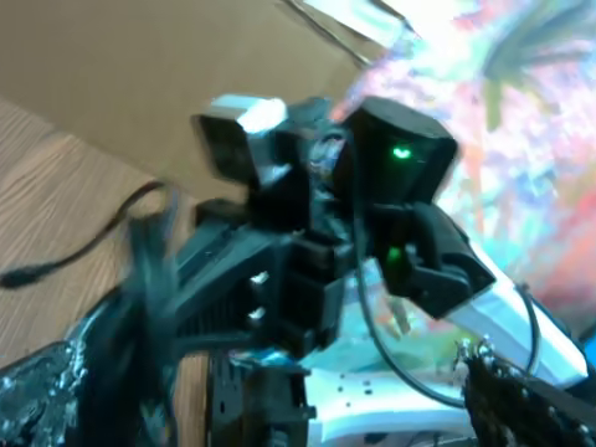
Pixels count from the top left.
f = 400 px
> how much farther is pixel [543, 265] compared to pixel [145, 154]
0.379 m
> how far apart pixel [284, 298] and pixel [247, 215]
0.051 m
> Could you estimate how far pixel [57, 294] is from the camera?
0.513 m
